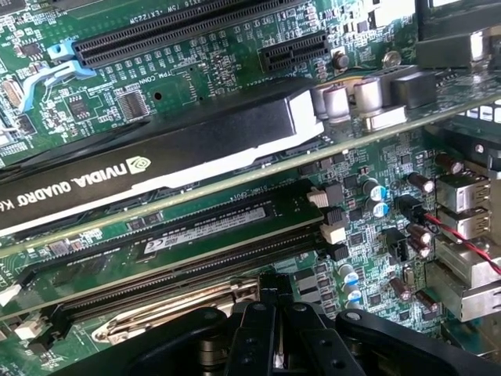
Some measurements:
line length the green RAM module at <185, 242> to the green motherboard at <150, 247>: 1.6 cm
